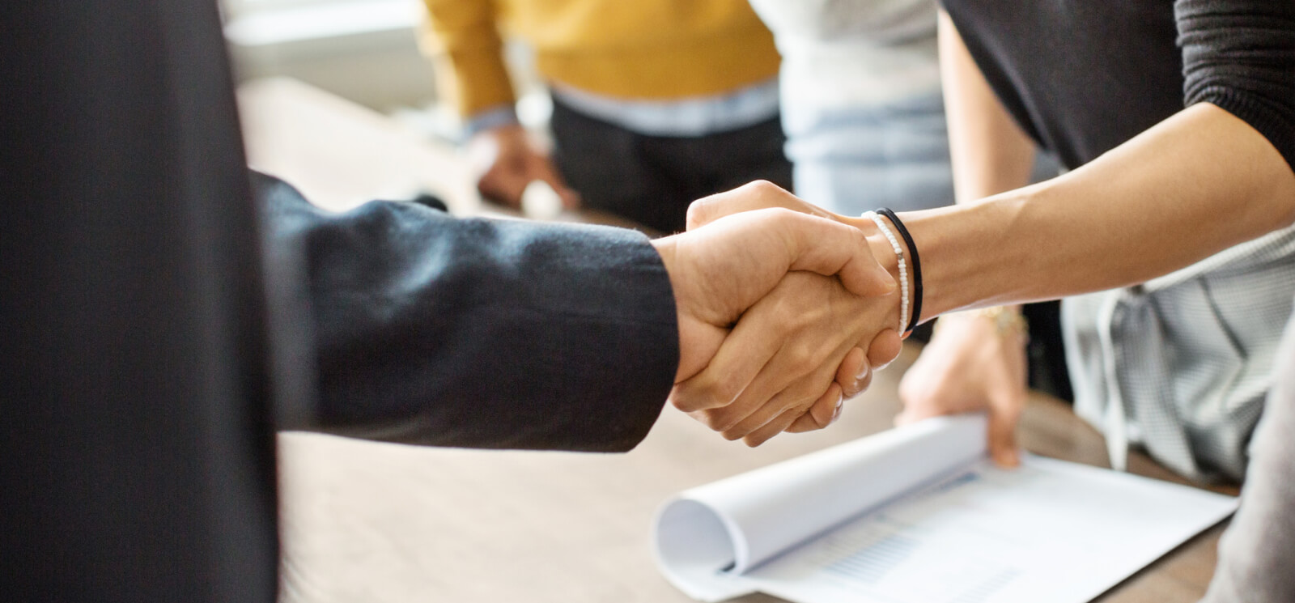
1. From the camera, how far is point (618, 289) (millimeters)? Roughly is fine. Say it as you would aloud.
six hundred sixty-nine millimetres
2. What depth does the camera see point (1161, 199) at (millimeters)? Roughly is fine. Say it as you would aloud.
seven hundred one millimetres
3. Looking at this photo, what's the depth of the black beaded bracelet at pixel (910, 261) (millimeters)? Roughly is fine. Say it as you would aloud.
seven hundred twenty-eight millimetres
